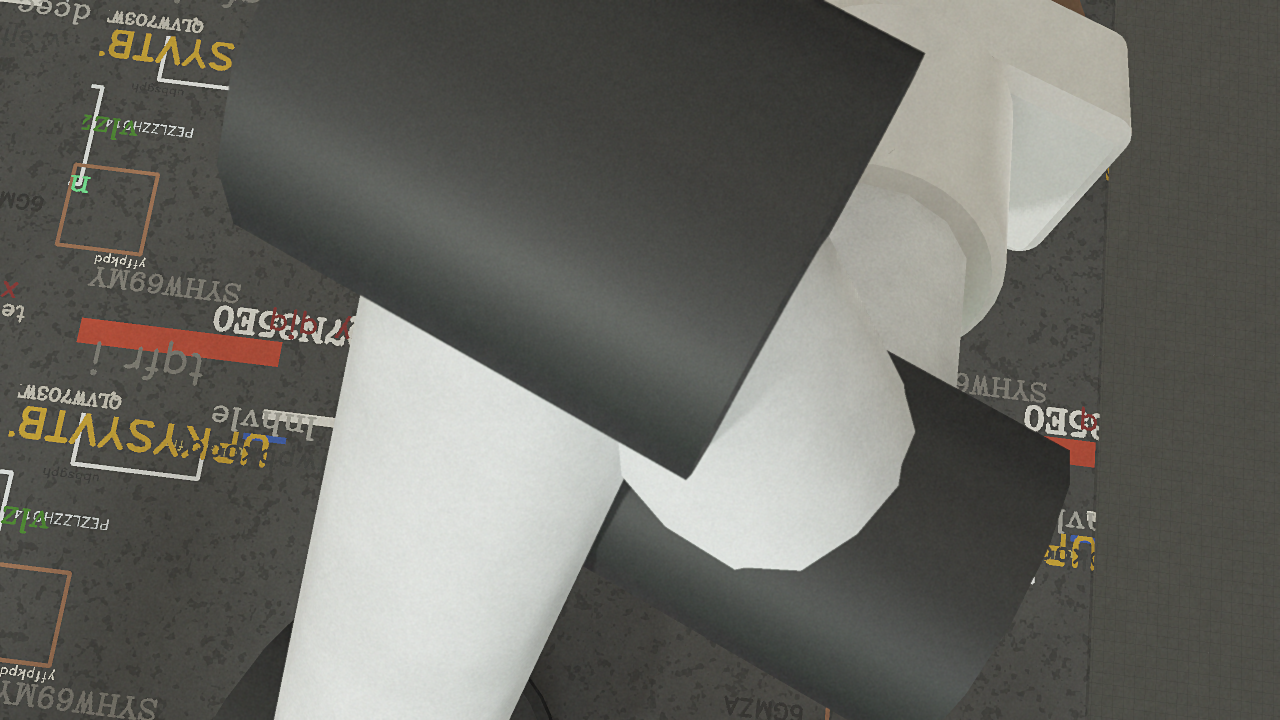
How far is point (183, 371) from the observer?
21.75 inches

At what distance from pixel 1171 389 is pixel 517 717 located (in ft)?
4.047

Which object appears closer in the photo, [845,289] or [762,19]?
[762,19]

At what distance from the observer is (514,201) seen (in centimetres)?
16.0

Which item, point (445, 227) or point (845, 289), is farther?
point (845, 289)

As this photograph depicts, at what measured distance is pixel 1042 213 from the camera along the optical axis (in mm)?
367

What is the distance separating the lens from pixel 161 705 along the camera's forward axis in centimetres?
52.1

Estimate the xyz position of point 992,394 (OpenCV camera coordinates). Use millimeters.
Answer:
(149, 15, 559)

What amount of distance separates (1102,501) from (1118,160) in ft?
1.362

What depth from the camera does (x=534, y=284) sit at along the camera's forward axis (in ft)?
0.538

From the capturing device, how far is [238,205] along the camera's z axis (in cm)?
18.1

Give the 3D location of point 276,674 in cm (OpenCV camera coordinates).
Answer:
(-8.9, 7.7, 32.5)

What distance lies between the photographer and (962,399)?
254 millimetres

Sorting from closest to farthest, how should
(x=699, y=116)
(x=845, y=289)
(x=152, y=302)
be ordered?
(x=699, y=116) < (x=845, y=289) < (x=152, y=302)

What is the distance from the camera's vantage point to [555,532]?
22.2 cm

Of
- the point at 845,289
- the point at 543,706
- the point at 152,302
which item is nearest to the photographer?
the point at 845,289

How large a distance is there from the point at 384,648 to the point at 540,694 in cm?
27.8

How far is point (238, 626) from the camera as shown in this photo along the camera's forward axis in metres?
0.529

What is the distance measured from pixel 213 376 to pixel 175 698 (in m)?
0.130

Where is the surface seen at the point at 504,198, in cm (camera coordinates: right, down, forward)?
(-1.6, -2.0, 16.0)

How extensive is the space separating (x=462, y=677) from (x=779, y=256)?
131mm

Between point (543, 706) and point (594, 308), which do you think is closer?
point (594, 308)

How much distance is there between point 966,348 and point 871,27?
0.402 meters
